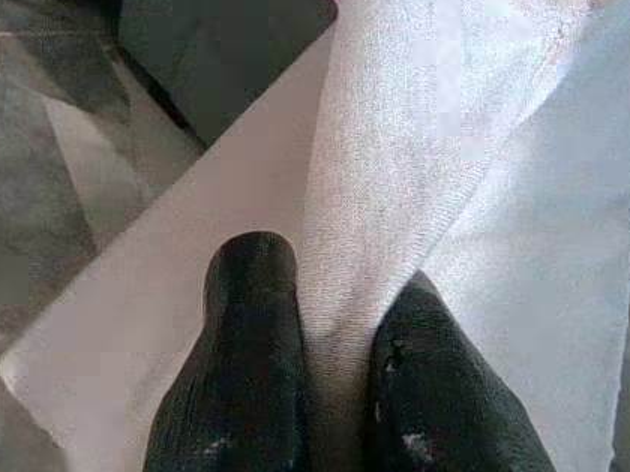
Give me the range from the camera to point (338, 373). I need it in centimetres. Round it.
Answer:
7
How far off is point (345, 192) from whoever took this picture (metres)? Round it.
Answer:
0.07
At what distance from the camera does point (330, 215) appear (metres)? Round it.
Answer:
0.07
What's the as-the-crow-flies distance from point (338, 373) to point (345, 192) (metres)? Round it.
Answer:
0.02
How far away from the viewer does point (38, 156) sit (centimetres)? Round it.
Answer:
91
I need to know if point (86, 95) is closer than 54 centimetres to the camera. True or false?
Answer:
False.
